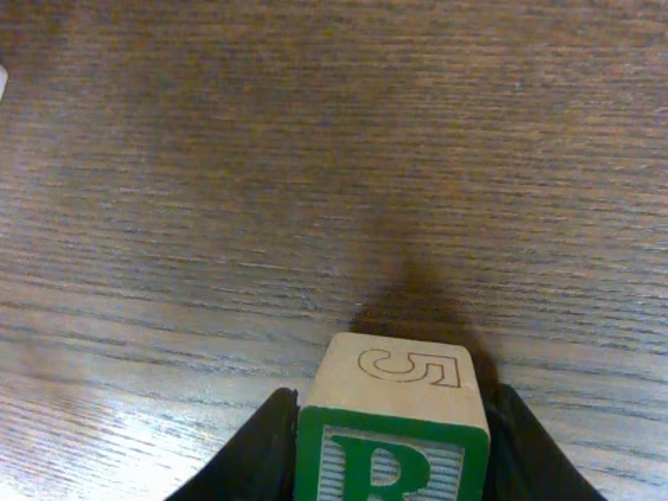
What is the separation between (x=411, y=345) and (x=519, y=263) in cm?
2.8

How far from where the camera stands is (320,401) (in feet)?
0.239

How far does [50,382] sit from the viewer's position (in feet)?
0.444

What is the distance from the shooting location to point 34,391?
5.43 inches

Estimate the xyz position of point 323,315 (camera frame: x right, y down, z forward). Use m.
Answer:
(-0.002, 0.015, 0.105)

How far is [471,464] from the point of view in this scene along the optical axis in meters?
0.068

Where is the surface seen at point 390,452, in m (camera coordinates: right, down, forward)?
(0.009, 0.032, 0.070)

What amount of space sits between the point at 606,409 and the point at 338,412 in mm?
60

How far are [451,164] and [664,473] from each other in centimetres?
7.8

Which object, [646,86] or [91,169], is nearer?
[646,86]

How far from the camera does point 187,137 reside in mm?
107

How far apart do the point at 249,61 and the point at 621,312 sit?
0.306 feet

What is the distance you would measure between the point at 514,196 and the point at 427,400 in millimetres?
43

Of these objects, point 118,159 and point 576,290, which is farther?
point 118,159

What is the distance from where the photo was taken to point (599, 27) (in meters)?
0.078

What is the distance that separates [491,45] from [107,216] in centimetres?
9.8

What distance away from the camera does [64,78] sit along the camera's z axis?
114 mm

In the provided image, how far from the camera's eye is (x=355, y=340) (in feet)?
0.309

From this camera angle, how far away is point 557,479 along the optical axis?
0.194ft

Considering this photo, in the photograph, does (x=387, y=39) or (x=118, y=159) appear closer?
(x=387, y=39)

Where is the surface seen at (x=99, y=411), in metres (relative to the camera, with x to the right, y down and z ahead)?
(-0.066, 0.045, 0.132)
